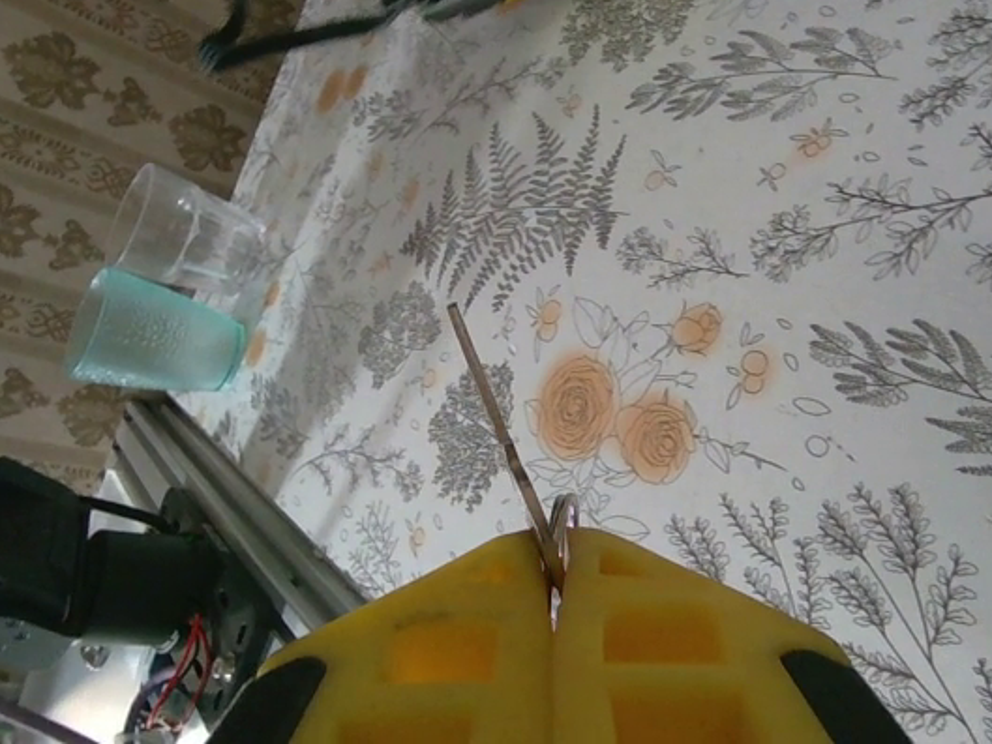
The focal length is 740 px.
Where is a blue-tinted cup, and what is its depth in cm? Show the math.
Pixel: (137, 336)
Endpoints: (75, 317), (235, 370)
Size in pixels = √((235 − 75)² + (370 − 317)²) = 169 px
Actual size ≈ 11.2 cm
Distance from the camera = focal length × actual size / size in pixels = 740 × 11.2 / 169 = 49.0 cm
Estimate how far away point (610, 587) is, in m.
0.075
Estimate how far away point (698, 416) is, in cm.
23.2
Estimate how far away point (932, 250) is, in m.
0.195
